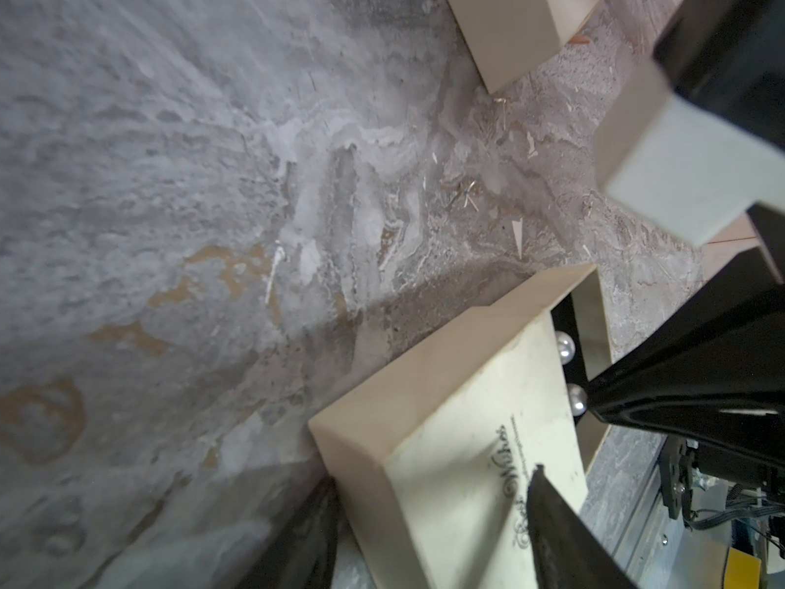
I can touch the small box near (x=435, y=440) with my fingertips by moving 0.1 cm right, 2.7 cm up and 0.8 cm back.
